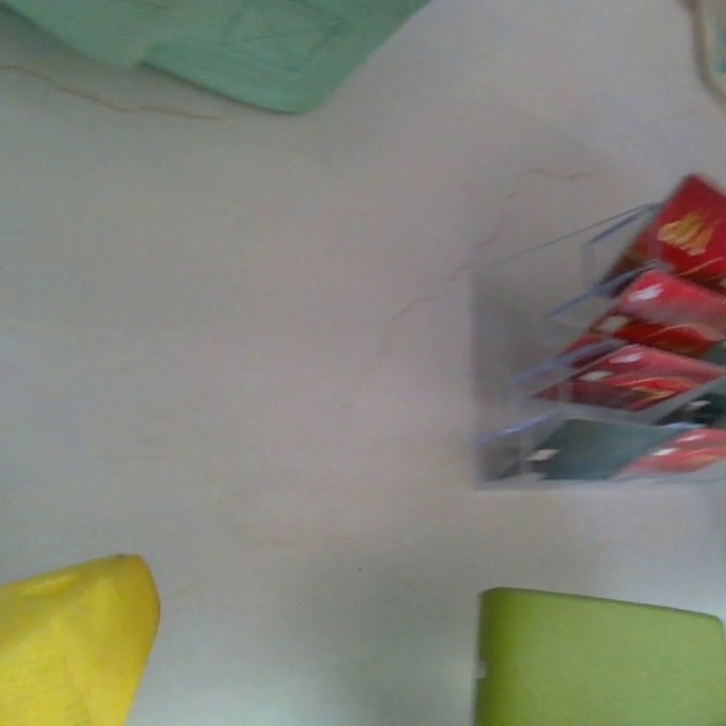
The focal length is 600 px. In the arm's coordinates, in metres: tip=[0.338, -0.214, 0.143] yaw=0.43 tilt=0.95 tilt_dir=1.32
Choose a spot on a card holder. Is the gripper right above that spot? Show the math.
Card holder: pixel (573, 386)
Going straight down, the gripper lands at: (186, 547)
Offset right in the picture ≈ 0.144 m
Offset up in the picture ≈ 0.063 m
Picture right, in the arm's axes = (cos(yaw), sin(yaw)) = (cos(0.43), sin(0.43)) = (0.909, 0.417)
Picture up, in the arm's axes = (-sin(yaw), cos(yaw)) = (-0.417, 0.909)
Move = offset right * picture right + offset up * picture up = 0.144 * (0.909, 0.417) + 0.063 * (-0.417, 0.909) = (0.105, 0.117) m
New position = tip + move = (0.338, -0.214) + (0.105, 0.117) = (0.443, -0.097) m
Length of the move = sqrt(0.105^2 + 0.117^2) = 0.157 m
Lined up (within 0.02 m)? 0.157 >= 0.02, so no
